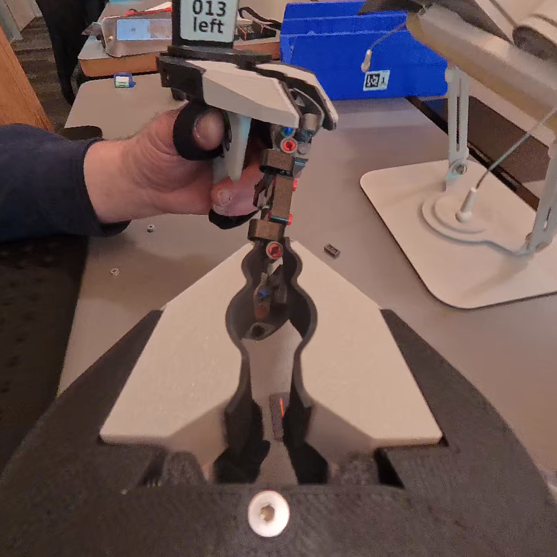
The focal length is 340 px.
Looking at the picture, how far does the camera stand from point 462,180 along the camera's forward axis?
0.432m

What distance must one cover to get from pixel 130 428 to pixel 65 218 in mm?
332

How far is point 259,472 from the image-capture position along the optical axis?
0.751 feet

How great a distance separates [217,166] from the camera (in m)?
0.254

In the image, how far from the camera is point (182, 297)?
9.9cm

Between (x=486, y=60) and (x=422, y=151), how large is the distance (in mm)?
247

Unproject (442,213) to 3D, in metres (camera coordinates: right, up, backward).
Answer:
(0.180, 0.073, -0.381)

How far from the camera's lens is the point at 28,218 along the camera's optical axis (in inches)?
12.93

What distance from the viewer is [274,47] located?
724mm

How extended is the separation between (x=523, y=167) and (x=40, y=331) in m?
0.582

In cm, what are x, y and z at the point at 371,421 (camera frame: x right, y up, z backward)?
(1.8, -2.7, -6.7)

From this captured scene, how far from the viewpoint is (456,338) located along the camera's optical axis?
293 millimetres

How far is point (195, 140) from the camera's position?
8.09 inches

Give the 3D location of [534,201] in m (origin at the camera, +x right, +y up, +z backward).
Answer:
(0.302, 0.091, -0.411)

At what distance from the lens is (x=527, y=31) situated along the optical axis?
21.8cm

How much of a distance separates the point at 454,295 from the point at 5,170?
0.429 m

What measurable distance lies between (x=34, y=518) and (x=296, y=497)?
0.040m
